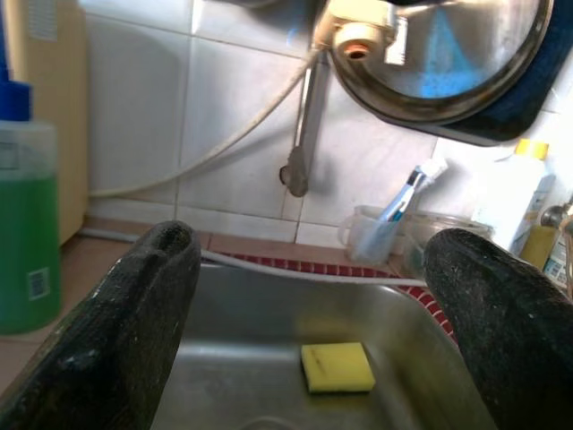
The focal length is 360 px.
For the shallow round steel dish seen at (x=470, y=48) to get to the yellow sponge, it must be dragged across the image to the left.
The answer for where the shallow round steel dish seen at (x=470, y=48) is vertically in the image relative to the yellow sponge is up.
